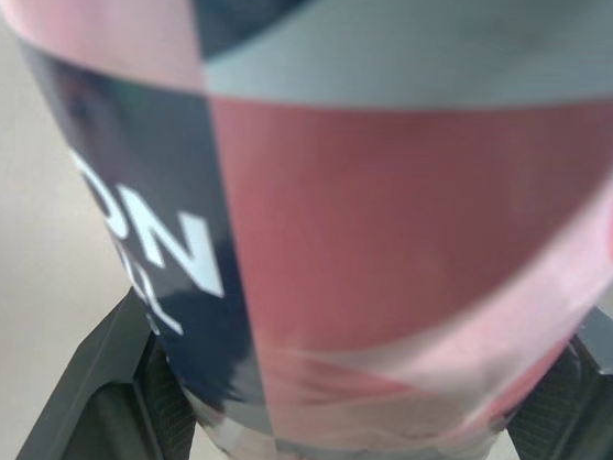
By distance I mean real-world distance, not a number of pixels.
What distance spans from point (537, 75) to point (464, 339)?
0.034m

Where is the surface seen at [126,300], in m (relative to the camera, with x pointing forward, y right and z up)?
(0.071, -0.030, -0.012)

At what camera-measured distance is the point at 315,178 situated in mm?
44

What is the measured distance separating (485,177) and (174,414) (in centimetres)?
5.7

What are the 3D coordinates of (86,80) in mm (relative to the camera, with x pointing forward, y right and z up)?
(43, -22, 15)

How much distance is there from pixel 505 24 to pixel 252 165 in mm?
26

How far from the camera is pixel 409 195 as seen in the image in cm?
4.5

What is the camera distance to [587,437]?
0.205 feet

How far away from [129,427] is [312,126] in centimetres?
5.0

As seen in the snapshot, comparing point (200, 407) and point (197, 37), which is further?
point (200, 407)

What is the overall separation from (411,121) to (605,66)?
1.8 centimetres

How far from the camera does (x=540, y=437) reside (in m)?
0.068

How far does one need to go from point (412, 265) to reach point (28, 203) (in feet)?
0.400

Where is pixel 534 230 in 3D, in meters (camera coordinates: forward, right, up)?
(0.048, 0.025, 0.000)

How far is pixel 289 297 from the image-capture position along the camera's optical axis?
5.3 centimetres

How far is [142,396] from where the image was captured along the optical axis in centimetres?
6.1

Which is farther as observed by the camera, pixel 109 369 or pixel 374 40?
pixel 109 369

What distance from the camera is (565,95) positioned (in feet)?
0.133

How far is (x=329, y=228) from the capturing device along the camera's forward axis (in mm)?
46

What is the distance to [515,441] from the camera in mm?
73

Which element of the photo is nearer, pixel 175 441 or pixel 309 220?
pixel 309 220
